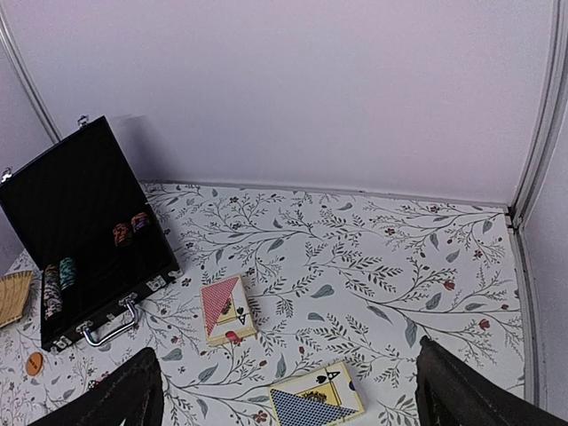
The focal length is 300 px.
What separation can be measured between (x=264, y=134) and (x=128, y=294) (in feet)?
1.171

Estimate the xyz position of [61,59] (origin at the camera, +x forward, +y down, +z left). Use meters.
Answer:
(0.545, -0.377, 0.557)

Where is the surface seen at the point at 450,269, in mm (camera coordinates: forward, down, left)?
(373, 81, -229)

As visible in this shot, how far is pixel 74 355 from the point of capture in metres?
0.377

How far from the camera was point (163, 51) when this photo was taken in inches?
18.34

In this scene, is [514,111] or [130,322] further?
[130,322]

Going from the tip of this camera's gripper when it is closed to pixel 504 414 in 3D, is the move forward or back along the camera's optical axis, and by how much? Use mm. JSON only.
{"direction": "back", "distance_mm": 47}

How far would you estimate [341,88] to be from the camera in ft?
1.387

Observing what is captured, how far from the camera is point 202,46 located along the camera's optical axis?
44.0 cm

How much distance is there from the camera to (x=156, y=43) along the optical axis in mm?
458

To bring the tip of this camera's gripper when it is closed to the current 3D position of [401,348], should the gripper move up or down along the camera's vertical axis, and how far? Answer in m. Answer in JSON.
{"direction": "down", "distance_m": 0.109}

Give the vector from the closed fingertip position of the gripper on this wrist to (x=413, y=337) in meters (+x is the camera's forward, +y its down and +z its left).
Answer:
(0.226, 0.099, -0.152)

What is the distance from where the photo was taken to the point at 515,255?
361 millimetres

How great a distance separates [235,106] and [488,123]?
1.370 feet

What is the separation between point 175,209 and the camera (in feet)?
1.977

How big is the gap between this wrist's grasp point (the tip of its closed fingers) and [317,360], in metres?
0.268

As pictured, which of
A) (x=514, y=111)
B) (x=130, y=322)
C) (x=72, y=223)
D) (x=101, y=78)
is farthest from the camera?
(x=101, y=78)

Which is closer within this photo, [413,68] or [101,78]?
[413,68]

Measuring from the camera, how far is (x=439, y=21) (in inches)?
11.95

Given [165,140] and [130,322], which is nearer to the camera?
[130,322]

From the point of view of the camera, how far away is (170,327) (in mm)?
398

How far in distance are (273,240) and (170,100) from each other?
0.341 meters

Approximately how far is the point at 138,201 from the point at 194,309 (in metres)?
0.287

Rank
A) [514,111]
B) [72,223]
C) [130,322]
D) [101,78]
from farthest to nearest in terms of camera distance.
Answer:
[101,78] > [72,223] > [130,322] > [514,111]

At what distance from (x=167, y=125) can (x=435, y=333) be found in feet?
1.989

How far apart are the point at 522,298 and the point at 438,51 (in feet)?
1.145

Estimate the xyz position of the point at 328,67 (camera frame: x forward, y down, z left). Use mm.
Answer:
(405, -211, -63)
